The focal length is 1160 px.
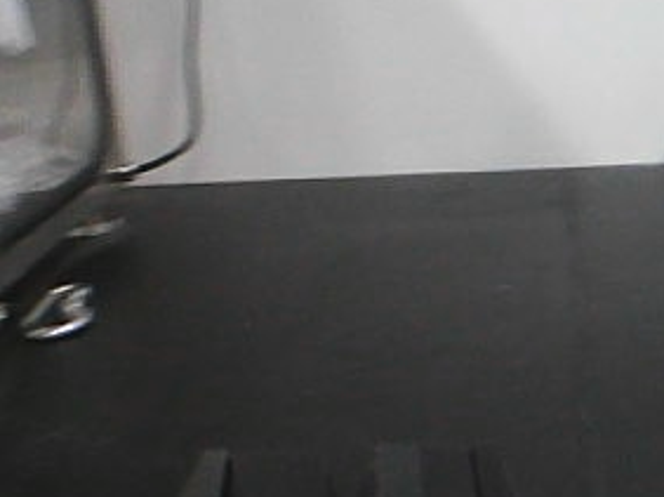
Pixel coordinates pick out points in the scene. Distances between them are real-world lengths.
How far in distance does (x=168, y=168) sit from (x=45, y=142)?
0.244 metres

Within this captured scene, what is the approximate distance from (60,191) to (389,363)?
1.102 ft

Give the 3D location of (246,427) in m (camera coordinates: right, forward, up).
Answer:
(-0.046, 0.620, -0.095)

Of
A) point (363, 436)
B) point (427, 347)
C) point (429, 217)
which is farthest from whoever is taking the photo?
point (429, 217)

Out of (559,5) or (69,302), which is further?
(559,5)

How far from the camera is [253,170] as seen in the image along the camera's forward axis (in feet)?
3.754

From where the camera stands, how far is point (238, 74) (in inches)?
43.95

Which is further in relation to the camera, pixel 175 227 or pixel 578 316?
pixel 175 227

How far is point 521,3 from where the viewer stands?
1.058m

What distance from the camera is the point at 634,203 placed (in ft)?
3.117

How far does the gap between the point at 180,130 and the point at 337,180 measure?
0.553 feet

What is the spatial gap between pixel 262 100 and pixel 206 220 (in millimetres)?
165

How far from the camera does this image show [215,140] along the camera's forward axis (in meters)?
1.141

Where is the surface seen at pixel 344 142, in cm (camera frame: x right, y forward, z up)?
(1.3, 112.2, 10.3)

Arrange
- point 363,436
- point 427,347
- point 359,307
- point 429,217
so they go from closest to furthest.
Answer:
point 363,436
point 427,347
point 359,307
point 429,217

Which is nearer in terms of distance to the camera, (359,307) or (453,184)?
(359,307)

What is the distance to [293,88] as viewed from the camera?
1.112 metres

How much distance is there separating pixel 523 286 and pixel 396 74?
1.229 feet

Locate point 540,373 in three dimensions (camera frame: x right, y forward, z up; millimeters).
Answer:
(116, 644, -69)

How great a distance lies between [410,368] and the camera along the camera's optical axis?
2.194 feet

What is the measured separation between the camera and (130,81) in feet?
3.726

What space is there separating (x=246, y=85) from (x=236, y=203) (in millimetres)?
131

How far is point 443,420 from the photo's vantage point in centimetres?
60.1
